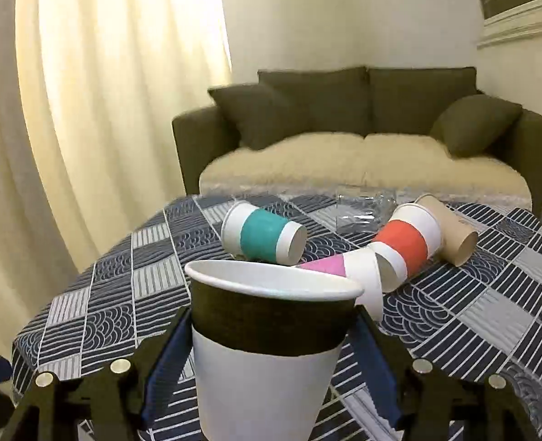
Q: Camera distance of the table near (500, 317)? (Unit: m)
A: 0.206
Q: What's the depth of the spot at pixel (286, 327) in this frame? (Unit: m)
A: 0.081
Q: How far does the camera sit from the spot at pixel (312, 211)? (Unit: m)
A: 0.486
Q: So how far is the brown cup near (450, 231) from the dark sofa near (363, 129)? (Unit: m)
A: 1.052
